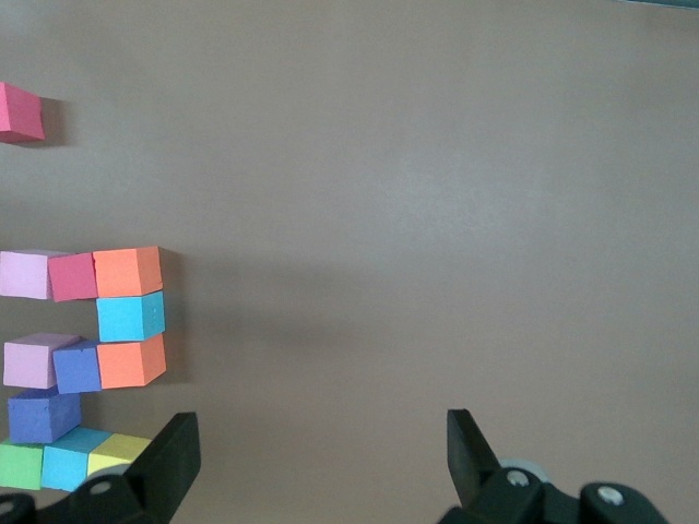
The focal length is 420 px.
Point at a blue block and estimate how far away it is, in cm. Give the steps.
Position in the image: (129, 319)
Edge pixels: (129, 297), (134, 340)
Size in the image = √((134 - 129)² + (340 - 297)²) = 43 px
Real size ≈ 5.7 cm
Depth = focal length × real size / size in the image = 420 × 5.7 / 43 = 55.7 cm
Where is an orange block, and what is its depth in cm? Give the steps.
Position in the image: (125, 272)
Edge pixels: (125, 249), (130, 296)
Size in the image = √((130 - 125)² + (296 - 249)²) = 47 px
Real size ≈ 6.1 cm
Depth = focal length × real size / size in the image = 420 × 6.1 / 47 = 54.5 cm
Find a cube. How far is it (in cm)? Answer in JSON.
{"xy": [20, 106], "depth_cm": 54.9}
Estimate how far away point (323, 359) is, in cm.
60.3
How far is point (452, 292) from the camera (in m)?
0.587
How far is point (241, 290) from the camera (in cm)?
60.0
